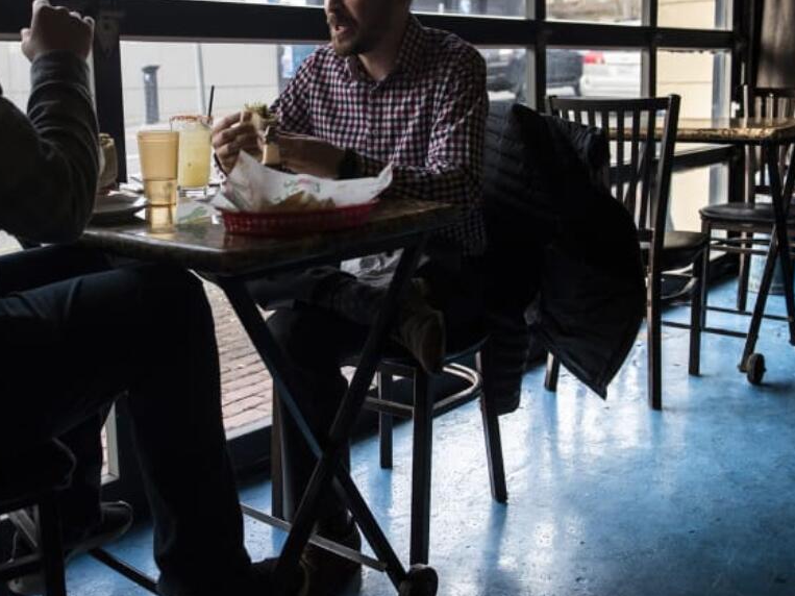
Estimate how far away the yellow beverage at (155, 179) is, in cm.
164.6
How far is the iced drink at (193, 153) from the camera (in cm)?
187.3
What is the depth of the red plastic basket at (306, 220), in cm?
139.0
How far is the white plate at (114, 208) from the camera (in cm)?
159.9
